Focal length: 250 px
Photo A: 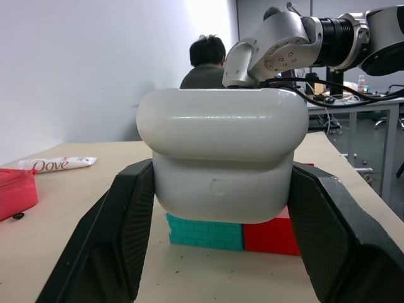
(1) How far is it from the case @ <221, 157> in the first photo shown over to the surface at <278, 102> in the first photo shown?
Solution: About 2.4 centimetres.
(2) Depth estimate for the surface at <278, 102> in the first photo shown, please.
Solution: About 7.4 centimetres.
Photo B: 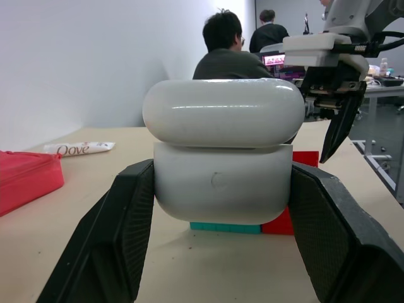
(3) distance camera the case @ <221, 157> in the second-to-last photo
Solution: About 7.9 centimetres.
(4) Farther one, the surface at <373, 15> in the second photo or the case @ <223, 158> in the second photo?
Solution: The surface at <373, 15> in the second photo.
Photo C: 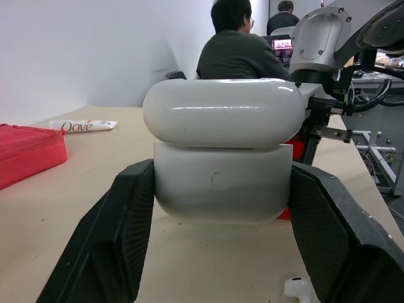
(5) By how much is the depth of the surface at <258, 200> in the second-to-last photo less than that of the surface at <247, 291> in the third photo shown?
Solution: 10.8 centimetres.
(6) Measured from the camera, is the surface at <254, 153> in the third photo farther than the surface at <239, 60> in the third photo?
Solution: No.
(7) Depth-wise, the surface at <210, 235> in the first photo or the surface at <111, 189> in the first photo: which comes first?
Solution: The surface at <111, 189> in the first photo.
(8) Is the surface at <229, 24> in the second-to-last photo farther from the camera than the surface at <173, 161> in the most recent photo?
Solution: Yes.
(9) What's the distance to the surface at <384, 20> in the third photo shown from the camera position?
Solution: About 23.3 centimetres.
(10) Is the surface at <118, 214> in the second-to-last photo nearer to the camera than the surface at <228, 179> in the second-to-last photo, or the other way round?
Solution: The surface at <118, 214> in the second-to-last photo.
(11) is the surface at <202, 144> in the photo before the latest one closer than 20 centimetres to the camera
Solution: Yes.
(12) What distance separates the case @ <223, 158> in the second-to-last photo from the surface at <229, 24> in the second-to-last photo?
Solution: About 120.8 centimetres.
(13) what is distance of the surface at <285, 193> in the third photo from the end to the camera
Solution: About 8.8 centimetres.
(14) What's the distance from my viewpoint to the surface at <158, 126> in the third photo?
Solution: About 8.4 centimetres.
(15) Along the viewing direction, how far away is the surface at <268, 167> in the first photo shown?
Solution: About 8.1 centimetres.
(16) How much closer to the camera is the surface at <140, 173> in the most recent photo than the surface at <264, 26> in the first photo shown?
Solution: 20.5 centimetres.
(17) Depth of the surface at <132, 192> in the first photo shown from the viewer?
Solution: About 7.1 centimetres.
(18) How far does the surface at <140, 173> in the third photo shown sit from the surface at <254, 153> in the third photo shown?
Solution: About 3.9 centimetres.
